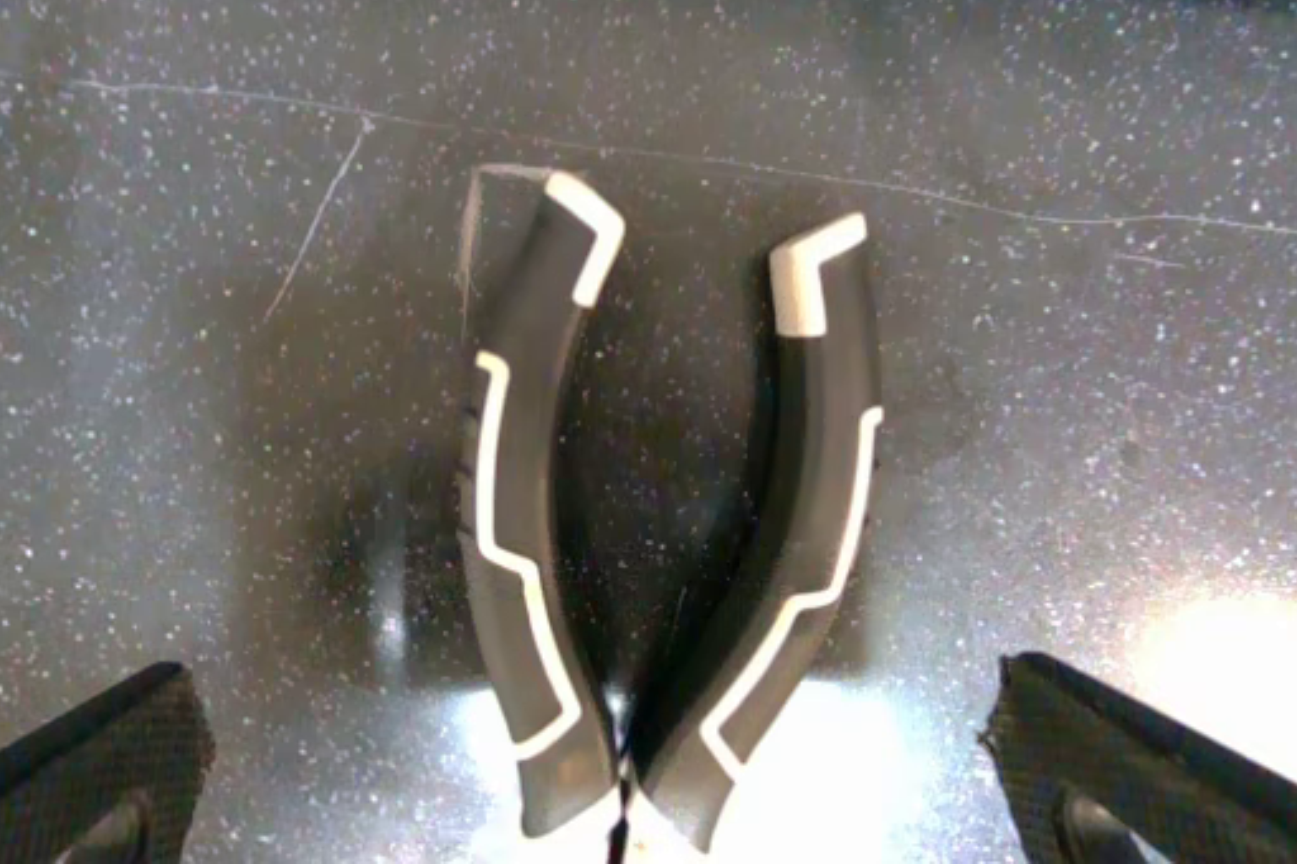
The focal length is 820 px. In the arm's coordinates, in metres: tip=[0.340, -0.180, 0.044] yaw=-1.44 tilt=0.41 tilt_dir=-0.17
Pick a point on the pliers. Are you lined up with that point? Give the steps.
Pliers: pixel (680, 766)
Going straight down, the gripper lands at: (573, 666)
Offset right in the image: about 0.015 m
Offset up in the image: about -0.016 m
Image right, in the arm's axes = (cos(yaw), sin(yaw)) = (cos(-1.44), sin(-1.44)) = (0.130, -0.991)
Image up, in the arm's axes = (-sin(yaw), cos(yaw)) = (0.991, 0.130)
Move = offset right * image right + offset up * image up = 0.015 * (0.130, -0.991) + (-0.016) * (0.991, 0.130) = (-0.014, -0.017) m
Target = tip + move = (0.340, -0.180) + (-0.014, -0.017) = (0.326, -0.197) m
Length of the move = sqrt((-0.014)^2 + (-0.017)^2) = 0.022 m
Lined up (within 0.02 m)? 0.022 >= 0.02, so no
